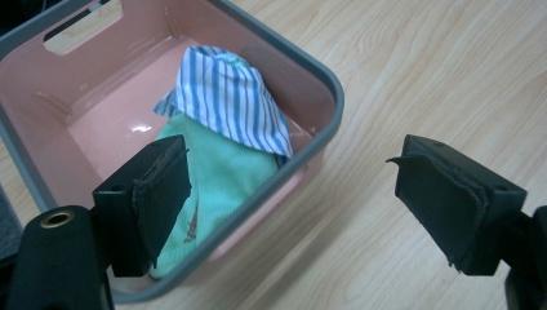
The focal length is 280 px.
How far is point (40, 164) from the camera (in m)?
0.20
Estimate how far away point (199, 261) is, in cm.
15.1
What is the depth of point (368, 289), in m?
0.21
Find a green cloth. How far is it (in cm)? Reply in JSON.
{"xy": [230, 168], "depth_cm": 21.8}
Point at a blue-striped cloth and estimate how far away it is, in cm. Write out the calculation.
Pixel: (221, 94)
Edge pixels: (222, 134), (247, 64)
Span in pixels = √((247 - 222)² + (134 - 64)²) = 74 px
Actual span ≈ 6.1 cm
Distance from the camera = focal length · actual span / span in pixels = 280 · 6.1 / 74 = 23.1 cm
